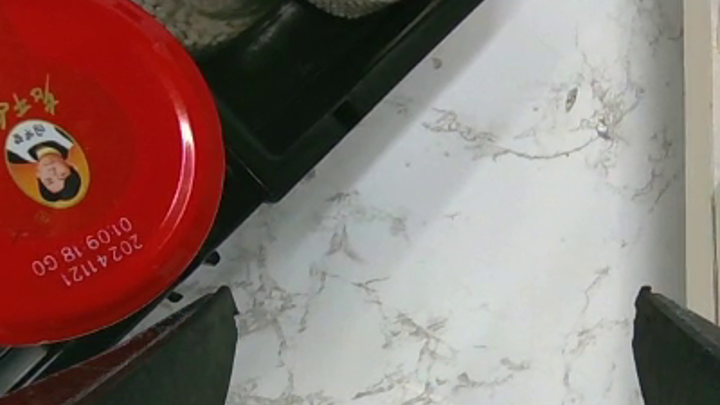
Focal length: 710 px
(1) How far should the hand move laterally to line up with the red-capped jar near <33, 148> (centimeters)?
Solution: Left: 6.7 cm.
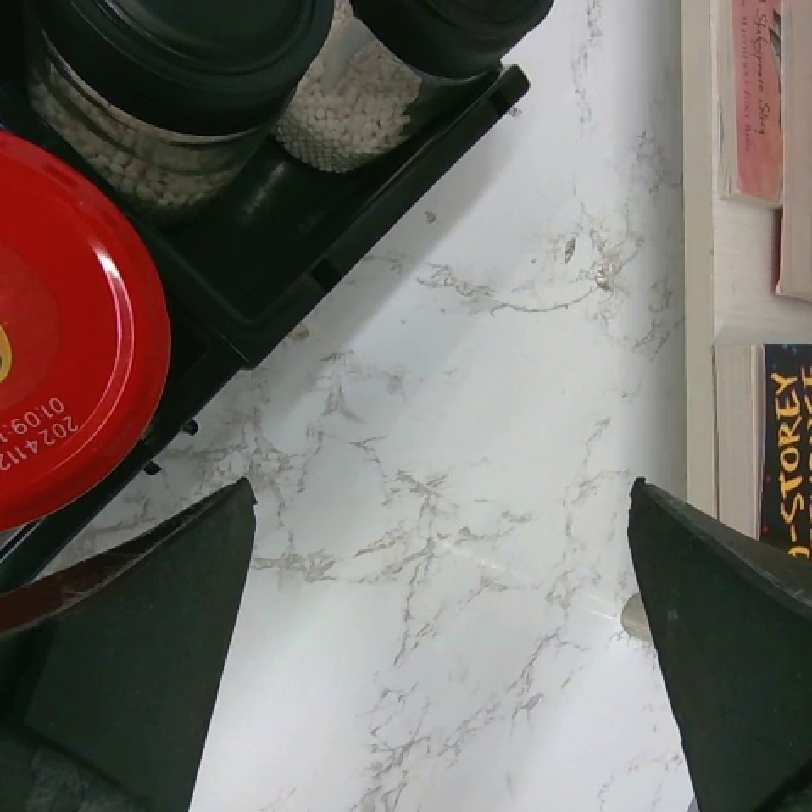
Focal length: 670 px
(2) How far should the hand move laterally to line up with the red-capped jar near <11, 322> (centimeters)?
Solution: Left: 6.7 cm.
